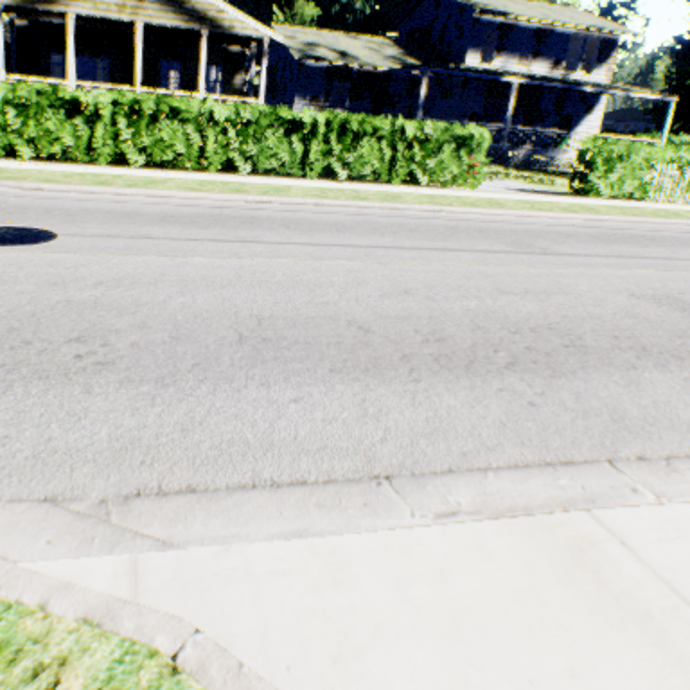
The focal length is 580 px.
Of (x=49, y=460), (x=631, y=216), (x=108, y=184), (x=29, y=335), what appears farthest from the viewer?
(x=631, y=216)

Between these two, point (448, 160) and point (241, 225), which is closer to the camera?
point (241, 225)

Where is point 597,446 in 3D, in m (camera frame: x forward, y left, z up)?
(3.70, -1.46, -0.56)

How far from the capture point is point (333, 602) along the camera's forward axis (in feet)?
7.52

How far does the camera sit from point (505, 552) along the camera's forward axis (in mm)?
2703

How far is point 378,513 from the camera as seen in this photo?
9.26 feet

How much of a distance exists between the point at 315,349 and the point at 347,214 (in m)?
6.71

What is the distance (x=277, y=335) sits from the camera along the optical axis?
466 centimetres

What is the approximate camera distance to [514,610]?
2.40 meters

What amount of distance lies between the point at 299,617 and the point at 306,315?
324 cm

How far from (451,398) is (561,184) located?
826 inches

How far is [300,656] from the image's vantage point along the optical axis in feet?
6.76

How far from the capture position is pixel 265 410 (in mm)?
3526

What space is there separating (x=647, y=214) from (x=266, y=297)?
12.9m

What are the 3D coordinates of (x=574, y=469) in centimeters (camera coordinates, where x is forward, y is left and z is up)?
(341, -122, -65)

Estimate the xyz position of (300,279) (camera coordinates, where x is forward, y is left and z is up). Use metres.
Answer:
(6.24, 0.50, 0.74)

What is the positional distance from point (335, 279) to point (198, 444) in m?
3.61

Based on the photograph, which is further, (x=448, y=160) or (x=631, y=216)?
(x=448, y=160)

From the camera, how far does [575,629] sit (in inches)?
93.4

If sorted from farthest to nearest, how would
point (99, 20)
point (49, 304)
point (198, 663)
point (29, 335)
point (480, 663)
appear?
1. point (99, 20)
2. point (49, 304)
3. point (29, 335)
4. point (480, 663)
5. point (198, 663)

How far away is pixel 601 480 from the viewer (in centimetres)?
336

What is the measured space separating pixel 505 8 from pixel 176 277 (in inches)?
1386
